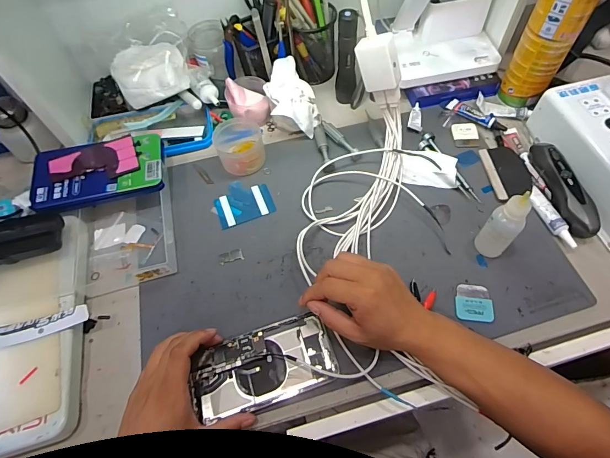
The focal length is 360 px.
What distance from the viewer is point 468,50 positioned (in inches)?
22.04

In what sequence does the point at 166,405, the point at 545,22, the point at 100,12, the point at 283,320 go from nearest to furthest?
1. the point at 166,405
2. the point at 283,320
3. the point at 545,22
4. the point at 100,12

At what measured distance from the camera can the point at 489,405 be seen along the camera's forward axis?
33.5 centimetres

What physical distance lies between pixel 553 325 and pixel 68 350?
525 millimetres

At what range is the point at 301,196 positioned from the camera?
491 mm

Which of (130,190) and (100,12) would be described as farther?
(100,12)

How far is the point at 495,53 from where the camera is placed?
1.807 feet

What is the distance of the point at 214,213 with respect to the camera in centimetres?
49.2

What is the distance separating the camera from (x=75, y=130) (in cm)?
54.6

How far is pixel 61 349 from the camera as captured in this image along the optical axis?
0.400 meters

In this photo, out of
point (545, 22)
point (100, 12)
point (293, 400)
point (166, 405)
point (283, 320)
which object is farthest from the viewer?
point (100, 12)

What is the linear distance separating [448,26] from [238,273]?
1.617 ft

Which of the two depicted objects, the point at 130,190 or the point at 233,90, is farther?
the point at 233,90

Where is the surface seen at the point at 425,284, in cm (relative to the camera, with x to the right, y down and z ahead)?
(14.1, 6.5, 42.0)

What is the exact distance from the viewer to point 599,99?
0.460 m

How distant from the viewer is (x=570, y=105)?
45.9 centimetres

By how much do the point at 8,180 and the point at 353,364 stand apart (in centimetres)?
57.3

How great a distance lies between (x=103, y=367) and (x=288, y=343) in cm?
20.5

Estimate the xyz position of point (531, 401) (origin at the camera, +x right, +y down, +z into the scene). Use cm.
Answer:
(20.5, 15.6, 31.9)

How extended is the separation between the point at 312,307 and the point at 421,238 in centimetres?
18.0

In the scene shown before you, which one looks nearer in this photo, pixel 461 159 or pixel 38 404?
pixel 38 404

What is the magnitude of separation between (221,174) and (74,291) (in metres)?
0.229

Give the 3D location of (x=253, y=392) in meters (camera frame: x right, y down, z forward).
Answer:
(-0.052, 0.168, 0.376)
